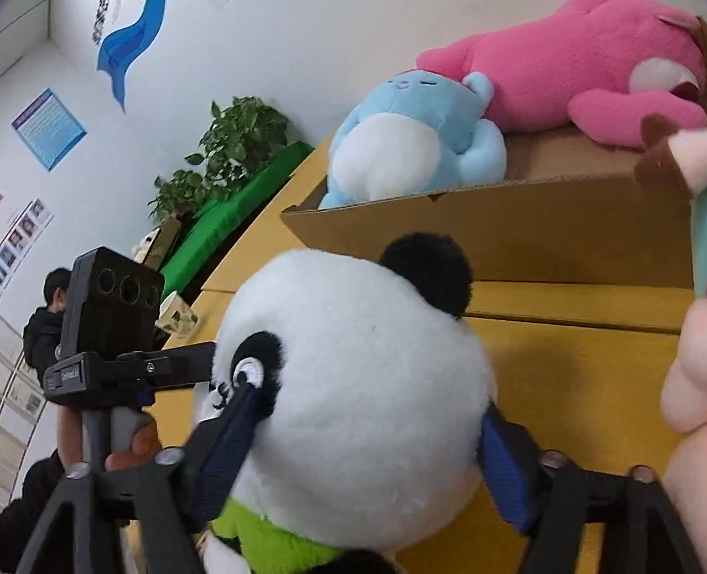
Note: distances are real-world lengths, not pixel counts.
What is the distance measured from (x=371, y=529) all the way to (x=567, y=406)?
120 mm

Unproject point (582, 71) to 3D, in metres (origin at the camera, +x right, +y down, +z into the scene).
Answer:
(0.208, -0.200, 0.213)

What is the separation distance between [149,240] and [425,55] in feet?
4.90

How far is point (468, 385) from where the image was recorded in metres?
0.10

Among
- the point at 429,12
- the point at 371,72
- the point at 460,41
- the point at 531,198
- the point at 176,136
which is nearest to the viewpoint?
the point at 531,198

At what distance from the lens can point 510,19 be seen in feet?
1.88

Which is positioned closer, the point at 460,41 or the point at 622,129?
the point at 622,129

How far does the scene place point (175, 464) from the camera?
2.71 inches

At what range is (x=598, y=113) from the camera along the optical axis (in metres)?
0.21

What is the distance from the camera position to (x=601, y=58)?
7.51 inches

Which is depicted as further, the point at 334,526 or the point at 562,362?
the point at 562,362

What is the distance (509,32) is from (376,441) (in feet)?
1.30

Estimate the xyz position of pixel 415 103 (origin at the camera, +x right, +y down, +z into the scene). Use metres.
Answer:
(0.054, -0.166, 0.272)

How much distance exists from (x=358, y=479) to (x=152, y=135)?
8.095 feet

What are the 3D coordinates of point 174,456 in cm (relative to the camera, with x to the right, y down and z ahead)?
(-4.7, 4.4, 7.2)

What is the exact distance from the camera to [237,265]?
0.62 meters

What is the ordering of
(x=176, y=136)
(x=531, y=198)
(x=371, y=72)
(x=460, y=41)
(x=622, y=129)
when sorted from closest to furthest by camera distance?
(x=531, y=198)
(x=622, y=129)
(x=460, y=41)
(x=371, y=72)
(x=176, y=136)

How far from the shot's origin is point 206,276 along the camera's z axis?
3.654 ft

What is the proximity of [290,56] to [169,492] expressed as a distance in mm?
1267

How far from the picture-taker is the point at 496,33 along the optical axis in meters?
0.28

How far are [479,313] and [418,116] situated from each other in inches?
7.02

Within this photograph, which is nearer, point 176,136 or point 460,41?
point 460,41

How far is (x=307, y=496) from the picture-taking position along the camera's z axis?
0.303 feet
